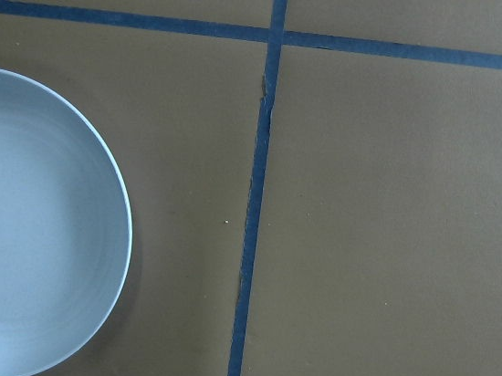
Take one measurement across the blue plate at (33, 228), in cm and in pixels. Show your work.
Physical size ~ 20.0 cm
Edge pixels: (50, 89), (50, 367)
Size in pixels = 367 - 89 = 278 px
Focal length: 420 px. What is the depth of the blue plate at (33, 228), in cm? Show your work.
Depth = focal length * physical size / size in pixels = 420 * 20.0 / 278 = 30.2 cm
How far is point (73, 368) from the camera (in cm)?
33.7
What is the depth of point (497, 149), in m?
0.31
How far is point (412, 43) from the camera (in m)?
0.31
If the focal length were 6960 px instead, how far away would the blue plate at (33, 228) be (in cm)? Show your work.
Depth = focal length * physical size / size in pixels = 6960 * 20.0 / 278 = 500.7 cm
